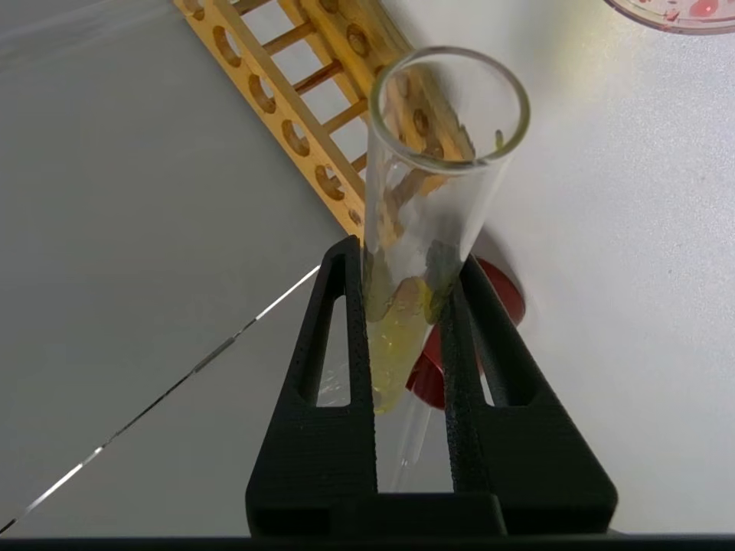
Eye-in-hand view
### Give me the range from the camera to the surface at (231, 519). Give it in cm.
About 43.1 centimeters

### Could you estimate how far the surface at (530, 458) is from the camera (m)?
About 0.072 meters

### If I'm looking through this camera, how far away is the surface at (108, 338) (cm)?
About 40.7 centimeters

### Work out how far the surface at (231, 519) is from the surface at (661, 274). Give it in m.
About 0.387 meters

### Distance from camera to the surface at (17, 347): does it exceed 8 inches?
Yes

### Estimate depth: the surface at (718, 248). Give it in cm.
About 23.1 centimeters

